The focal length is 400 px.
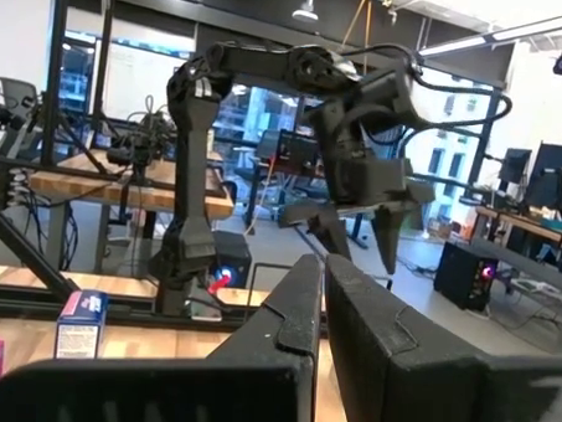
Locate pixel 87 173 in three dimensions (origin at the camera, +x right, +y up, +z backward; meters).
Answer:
(-0.787, 0.154, -1.661)

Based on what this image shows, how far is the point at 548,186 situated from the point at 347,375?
3.926 m

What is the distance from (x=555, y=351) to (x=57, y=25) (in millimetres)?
3559

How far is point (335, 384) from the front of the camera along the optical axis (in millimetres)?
538

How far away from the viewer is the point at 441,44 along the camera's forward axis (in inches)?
173.44

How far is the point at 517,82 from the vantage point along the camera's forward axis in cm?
445.8

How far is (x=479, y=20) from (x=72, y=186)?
4.149 meters

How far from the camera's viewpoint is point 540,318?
10.548 feet

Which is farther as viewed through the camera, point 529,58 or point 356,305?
point 529,58

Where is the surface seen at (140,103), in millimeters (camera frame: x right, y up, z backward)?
(-1286, 986, -3733)

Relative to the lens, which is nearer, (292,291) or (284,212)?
(292,291)

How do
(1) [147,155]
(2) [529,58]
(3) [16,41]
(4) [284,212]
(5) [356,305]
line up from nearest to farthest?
(5) [356,305] < (4) [284,212] < (1) [147,155] < (3) [16,41] < (2) [529,58]

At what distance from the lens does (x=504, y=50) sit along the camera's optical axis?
4.507 meters

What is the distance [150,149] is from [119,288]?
1.121 metres

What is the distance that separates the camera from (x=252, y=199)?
13.126 ft

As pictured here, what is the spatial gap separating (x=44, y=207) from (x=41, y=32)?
94.90 inches

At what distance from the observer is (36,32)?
3.321m

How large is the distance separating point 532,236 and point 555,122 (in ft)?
5.250

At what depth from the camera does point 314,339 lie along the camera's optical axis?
65 mm

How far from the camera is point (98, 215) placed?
2545 mm

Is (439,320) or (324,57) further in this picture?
(439,320)

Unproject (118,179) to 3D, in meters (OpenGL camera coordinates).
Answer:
(-0.663, 0.129, -1.666)

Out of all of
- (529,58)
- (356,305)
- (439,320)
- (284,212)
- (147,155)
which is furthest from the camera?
(529,58)
